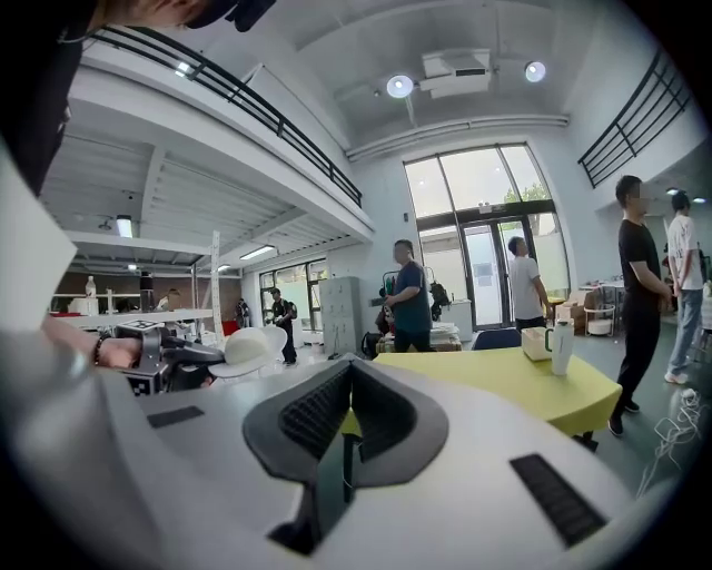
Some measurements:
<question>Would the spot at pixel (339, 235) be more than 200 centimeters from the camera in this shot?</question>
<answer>Yes</answer>
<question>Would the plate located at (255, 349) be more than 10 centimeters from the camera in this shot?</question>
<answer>Yes</answer>
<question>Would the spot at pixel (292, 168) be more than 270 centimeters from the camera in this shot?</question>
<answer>No</answer>
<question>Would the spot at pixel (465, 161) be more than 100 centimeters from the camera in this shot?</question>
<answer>Yes</answer>
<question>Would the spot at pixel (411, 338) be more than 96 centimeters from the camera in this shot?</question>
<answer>Yes</answer>
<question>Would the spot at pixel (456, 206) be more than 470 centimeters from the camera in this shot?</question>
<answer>No</answer>
